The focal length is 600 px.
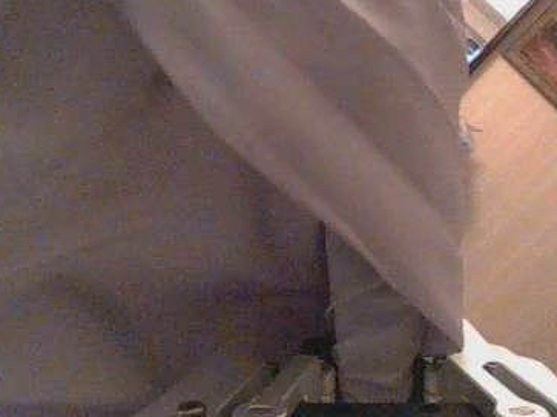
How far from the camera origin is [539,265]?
11.036ft

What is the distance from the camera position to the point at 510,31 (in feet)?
10.707

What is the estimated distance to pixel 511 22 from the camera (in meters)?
3.239

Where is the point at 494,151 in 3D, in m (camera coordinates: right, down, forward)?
(1.254, -0.334, 3.377)

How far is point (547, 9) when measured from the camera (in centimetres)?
319.0

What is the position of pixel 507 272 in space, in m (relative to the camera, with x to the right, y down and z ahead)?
(1.350, 0.377, 3.428)

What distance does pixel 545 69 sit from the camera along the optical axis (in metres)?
3.232

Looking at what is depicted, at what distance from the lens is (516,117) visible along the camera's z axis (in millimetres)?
3318

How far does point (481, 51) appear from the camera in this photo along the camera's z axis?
3271 mm

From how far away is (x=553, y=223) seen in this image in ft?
10.872

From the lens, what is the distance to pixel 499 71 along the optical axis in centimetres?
331.8
